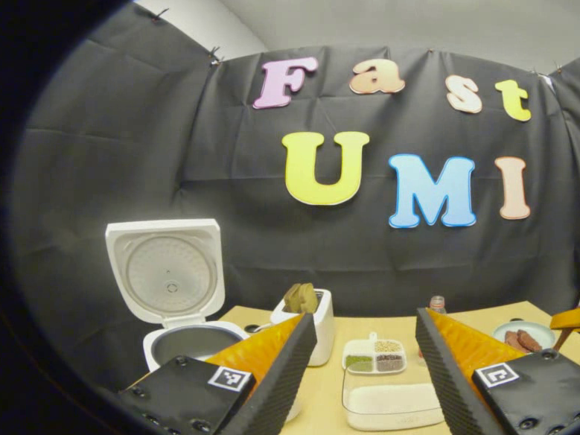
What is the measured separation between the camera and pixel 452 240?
78.6 cm

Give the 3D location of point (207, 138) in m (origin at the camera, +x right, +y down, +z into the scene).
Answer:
(-0.440, -0.433, 1.093)

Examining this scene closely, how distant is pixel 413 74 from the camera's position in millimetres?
829

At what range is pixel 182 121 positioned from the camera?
1.05 m

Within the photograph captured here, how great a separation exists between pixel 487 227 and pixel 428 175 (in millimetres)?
370

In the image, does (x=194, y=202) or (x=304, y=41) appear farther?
(x=304, y=41)

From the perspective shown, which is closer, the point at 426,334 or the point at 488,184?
the point at 426,334

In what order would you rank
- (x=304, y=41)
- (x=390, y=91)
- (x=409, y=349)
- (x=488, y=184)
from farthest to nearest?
(x=304, y=41) > (x=390, y=91) > (x=488, y=184) > (x=409, y=349)

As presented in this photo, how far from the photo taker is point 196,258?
20.09 inches

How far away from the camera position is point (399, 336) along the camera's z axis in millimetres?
629

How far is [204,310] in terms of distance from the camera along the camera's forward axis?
0.54 m

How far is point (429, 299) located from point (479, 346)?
0.94 m

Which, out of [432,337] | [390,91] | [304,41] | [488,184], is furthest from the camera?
[304,41]

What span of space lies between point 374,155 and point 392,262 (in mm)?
505

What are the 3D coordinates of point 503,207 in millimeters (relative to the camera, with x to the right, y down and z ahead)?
(898, -46, 711)

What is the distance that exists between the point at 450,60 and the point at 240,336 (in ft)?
5.08

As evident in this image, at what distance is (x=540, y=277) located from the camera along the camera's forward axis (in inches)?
23.76

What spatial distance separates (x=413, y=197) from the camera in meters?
0.84

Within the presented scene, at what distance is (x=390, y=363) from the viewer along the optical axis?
0.49m

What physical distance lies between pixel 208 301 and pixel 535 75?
72.74 inches

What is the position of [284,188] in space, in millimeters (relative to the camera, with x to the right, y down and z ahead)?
(-24, -137, 987)

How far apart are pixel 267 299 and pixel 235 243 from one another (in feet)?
1.04
